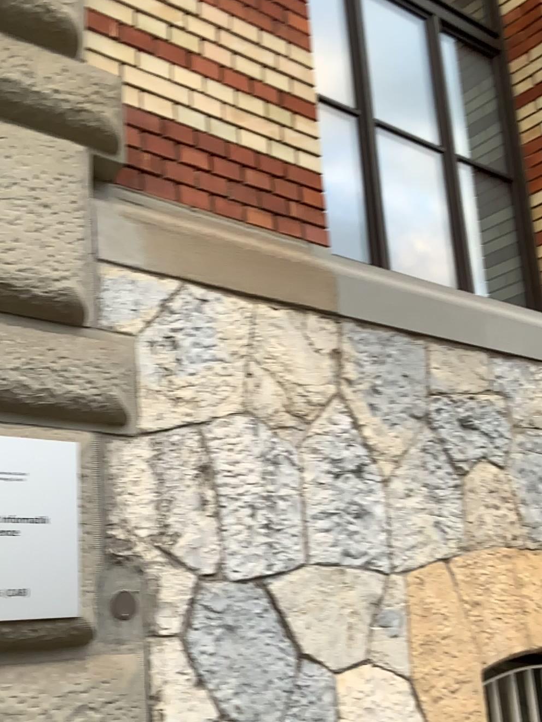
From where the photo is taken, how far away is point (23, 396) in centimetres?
202

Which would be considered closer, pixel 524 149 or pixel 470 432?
pixel 470 432

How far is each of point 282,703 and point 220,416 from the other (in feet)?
2.64

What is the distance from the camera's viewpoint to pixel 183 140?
9.23 ft

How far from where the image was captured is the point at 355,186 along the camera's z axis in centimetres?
367

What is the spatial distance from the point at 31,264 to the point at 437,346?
1.63 metres

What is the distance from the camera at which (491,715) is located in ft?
9.69

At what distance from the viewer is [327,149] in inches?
134

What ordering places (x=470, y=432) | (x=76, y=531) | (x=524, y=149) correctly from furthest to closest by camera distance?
(x=524, y=149), (x=470, y=432), (x=76, y=531)

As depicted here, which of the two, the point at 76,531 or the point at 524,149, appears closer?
the point at 76,531

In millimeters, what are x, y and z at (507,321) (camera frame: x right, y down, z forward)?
(943, -154, 3518)

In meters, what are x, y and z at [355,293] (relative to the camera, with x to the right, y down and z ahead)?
(0.28, -0.23, 2.95)

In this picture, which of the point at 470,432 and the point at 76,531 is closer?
the point at 76,531

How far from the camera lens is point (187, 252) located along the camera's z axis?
2531 mm

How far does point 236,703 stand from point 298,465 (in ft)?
2.33

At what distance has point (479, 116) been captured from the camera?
15.4 ft

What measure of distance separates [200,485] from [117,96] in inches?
44.1

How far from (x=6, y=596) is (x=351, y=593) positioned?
1.14 meters

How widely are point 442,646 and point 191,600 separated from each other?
0.99 meters

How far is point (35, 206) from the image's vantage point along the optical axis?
215cm

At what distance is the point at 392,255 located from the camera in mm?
4006

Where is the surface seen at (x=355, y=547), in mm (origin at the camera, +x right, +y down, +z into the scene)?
(260, 572, 2648)

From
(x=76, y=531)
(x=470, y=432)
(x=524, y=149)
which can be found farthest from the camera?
(x=524, y=149)
